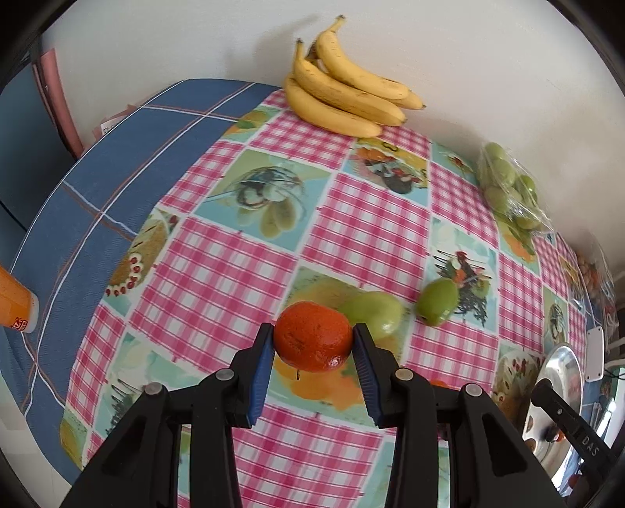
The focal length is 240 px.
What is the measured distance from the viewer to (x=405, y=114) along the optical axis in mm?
337

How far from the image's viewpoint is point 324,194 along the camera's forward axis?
0.25 meters

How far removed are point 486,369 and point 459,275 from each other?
0.370 ft

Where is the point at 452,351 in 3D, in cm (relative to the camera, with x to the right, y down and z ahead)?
(14.1, 8.2, 19.9)

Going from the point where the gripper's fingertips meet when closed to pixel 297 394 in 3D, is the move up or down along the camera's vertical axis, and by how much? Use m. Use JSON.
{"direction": "down", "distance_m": 0.064}

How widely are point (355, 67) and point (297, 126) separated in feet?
0.42

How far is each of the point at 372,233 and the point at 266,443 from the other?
0.22 meters

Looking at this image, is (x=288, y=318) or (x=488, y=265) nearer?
(x=288, y=318)

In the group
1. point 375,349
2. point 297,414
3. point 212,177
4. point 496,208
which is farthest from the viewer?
point 496,208

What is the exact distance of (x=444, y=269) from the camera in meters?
0.24

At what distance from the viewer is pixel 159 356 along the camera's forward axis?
16.3 cm

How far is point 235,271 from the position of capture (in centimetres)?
20.5

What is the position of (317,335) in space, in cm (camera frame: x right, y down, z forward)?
(0.3, 3.0, 10.3)

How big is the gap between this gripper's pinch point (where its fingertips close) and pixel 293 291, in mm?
77

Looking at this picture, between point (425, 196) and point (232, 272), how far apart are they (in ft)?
0.82

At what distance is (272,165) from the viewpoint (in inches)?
10.34

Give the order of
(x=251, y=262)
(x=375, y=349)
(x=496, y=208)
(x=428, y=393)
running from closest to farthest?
(x=428, y=393)
(x=375, y=349)
(x=251, y=262)
(x=496, y=208)

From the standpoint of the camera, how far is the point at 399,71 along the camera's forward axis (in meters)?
0.27

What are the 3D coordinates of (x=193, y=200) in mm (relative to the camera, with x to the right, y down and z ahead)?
(-128, -74, 231)

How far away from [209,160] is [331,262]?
0.20m

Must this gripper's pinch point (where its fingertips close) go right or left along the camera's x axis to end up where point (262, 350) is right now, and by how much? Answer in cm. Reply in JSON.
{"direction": "left", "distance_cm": 2.0}

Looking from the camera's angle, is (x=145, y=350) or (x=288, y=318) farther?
(x=145, y=350)

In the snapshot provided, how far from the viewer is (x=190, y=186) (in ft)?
0.78

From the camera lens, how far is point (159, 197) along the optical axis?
0.747 feet

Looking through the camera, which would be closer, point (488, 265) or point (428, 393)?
point (428, 393)

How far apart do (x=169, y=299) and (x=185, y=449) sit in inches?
5.24

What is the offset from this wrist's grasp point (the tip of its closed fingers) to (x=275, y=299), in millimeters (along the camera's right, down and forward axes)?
(-30, -8, 70)
